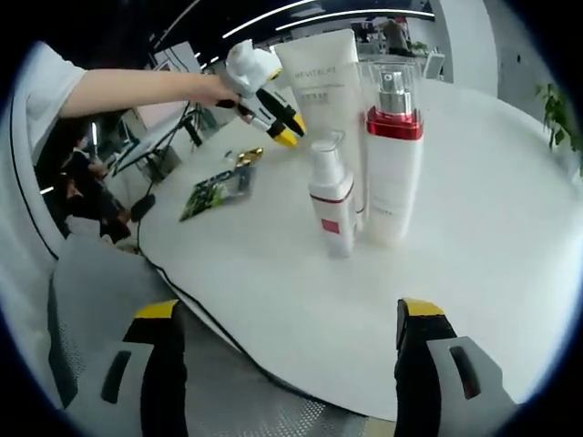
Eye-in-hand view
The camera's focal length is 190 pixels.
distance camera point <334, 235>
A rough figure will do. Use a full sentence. The depth of point <334, 235> is 6 inches.
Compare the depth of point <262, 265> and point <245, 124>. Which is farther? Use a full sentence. Of the two, point <262, 265> and point <245, 124>, the farther is point <245, 124>.
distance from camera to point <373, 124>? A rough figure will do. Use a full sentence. Point <373, 124> appears at a camera distance of 4 inches.
